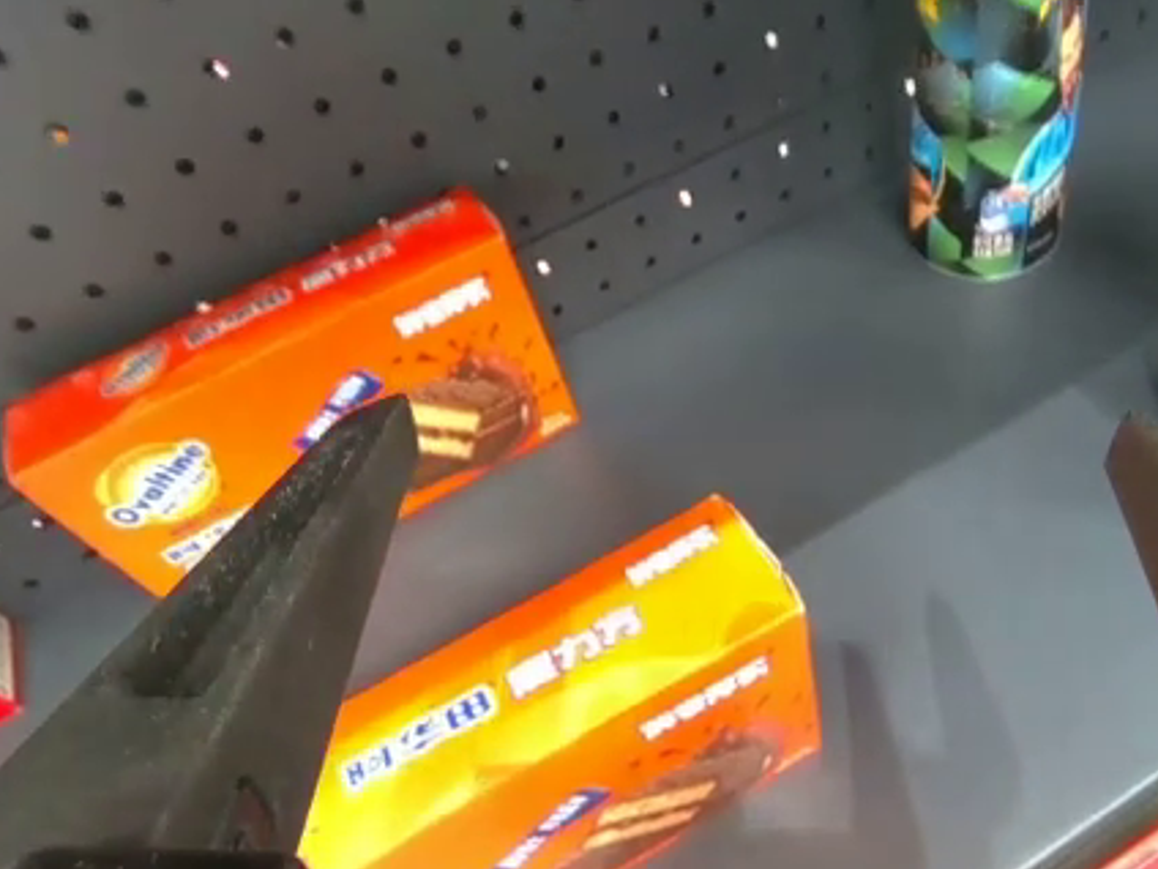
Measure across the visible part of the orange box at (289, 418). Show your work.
Physical size ~ 16.6 cm
Edge pixels: (67, 526), (531, 302)
Size in the image = sqrt((531 - 67)**2 + (526 - 302)**2) = 515 px
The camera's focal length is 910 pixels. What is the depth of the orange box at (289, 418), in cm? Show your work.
Depth = focal length * physical size / size in the image = 910 * 16.6 / 515 = 29.3 cm
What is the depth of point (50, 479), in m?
0.28
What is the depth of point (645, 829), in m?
0.25
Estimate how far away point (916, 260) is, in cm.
40.3
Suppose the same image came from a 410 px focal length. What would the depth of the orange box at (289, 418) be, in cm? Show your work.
Depth = focal length * physical size / size in the image = 410 * 16.6 / 515 = 13.2 cm
